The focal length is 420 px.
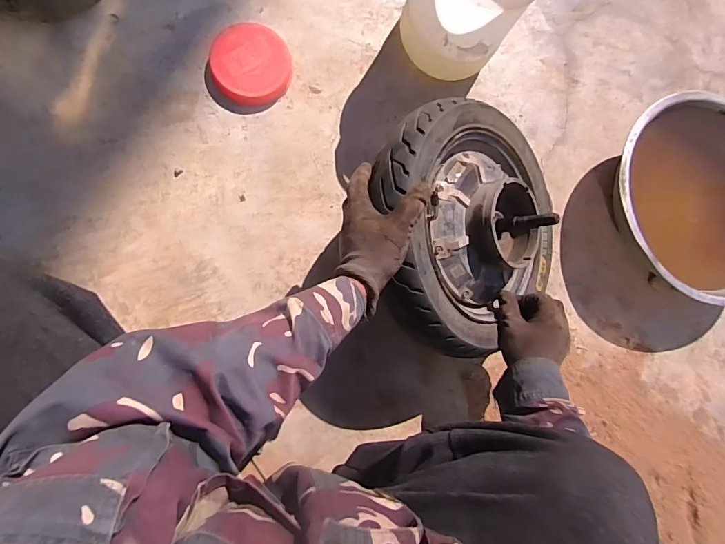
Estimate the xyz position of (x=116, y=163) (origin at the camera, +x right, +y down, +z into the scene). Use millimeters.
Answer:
(-386, -171, 661)

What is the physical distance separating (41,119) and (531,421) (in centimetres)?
82.2

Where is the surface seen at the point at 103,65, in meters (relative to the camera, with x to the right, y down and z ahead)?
(-0.410, -0.327, 0.666)

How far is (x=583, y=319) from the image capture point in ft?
2.513

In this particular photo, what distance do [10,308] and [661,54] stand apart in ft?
3.734

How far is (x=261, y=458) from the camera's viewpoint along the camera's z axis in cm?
64.5

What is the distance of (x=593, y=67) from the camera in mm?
847

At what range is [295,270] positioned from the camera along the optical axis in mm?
687

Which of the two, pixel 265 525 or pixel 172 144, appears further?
pixel 172 144

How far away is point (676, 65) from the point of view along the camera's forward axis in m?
0.900

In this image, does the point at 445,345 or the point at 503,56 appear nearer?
the point at 445,345

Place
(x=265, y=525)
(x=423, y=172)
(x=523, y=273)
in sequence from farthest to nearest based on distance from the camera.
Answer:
(x=523, y=273), (x=423, y=172), (x=265, y=525)

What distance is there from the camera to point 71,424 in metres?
0.283

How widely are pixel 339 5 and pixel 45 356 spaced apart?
72.3cm

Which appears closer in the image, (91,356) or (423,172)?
(91,356)

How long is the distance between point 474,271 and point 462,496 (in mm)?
302

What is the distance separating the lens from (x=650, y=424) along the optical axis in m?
0.751

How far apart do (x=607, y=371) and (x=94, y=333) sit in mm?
790

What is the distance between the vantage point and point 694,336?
798mm

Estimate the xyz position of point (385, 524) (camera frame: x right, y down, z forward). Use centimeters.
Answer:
(1.5, 16.2, 27.0)

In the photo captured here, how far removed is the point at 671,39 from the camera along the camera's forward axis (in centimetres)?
89.4

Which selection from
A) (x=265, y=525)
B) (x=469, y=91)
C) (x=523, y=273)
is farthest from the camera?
(x=469, y=91)

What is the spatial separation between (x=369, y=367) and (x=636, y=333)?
1.663 ft
